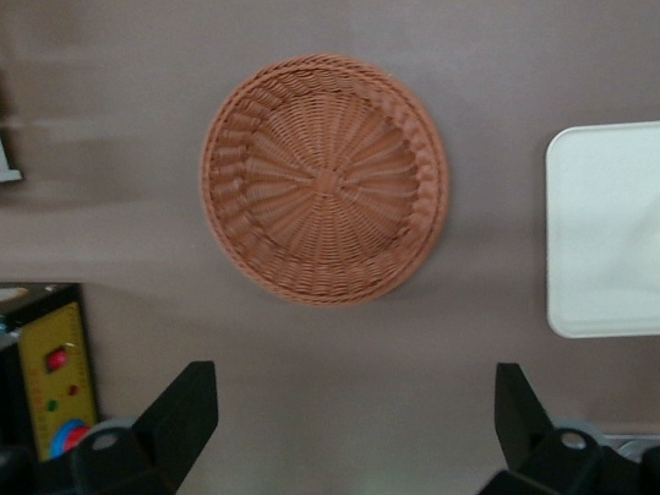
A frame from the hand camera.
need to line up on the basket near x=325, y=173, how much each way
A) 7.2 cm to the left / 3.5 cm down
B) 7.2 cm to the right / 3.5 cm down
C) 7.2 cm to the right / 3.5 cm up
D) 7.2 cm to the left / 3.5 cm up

D) 7.2 cm to the left / 3.5 cm up

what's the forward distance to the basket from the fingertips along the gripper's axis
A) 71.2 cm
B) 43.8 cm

B) 43.8 cm

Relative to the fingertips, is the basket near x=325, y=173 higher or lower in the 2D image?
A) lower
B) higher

B) higher

